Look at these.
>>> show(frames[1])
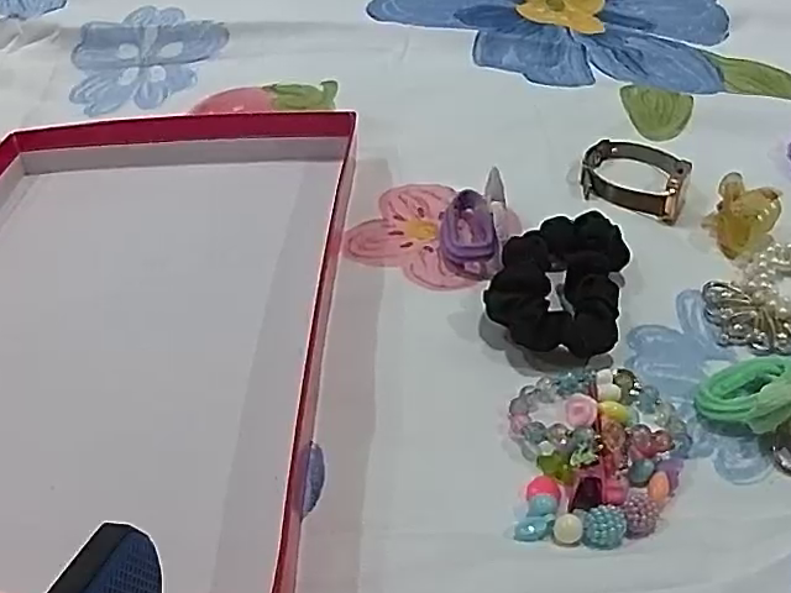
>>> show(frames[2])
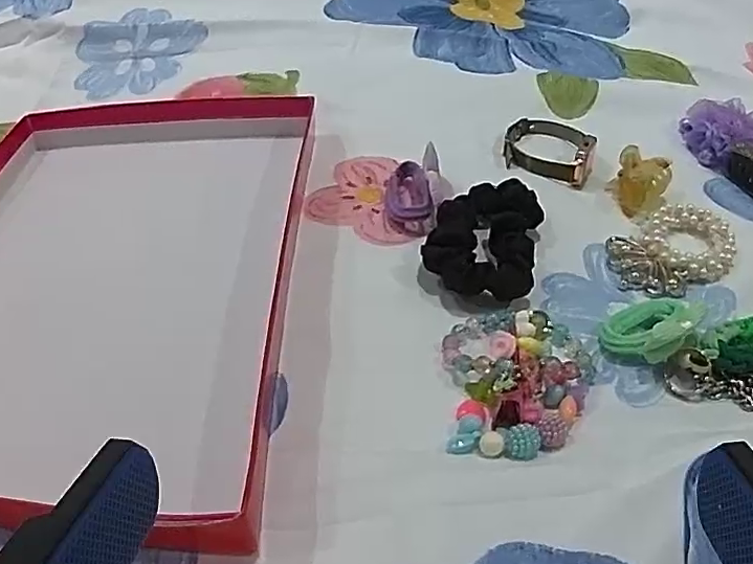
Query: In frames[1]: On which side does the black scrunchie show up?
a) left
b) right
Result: b
